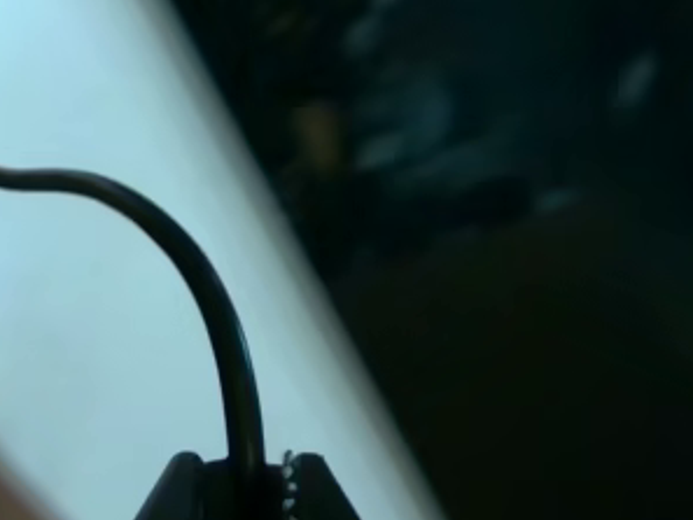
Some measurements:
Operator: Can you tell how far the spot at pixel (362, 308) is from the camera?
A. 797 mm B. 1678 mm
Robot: A. 797 mm
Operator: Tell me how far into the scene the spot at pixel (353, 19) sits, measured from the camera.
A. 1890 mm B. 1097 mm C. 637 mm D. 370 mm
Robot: C. 637 mm
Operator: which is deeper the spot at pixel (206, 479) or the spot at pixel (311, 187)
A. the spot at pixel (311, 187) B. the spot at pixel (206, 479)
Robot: A. the spot at pixel (311, 187)
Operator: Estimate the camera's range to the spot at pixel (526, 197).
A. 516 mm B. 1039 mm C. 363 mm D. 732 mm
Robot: D. 732 mm
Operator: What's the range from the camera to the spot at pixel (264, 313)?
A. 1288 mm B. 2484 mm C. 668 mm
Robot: C. 668 mm
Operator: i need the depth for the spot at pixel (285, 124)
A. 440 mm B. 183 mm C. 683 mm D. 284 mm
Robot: C. 683 mm
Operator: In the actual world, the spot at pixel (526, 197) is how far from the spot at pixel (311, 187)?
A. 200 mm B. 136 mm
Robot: A. 200 mm
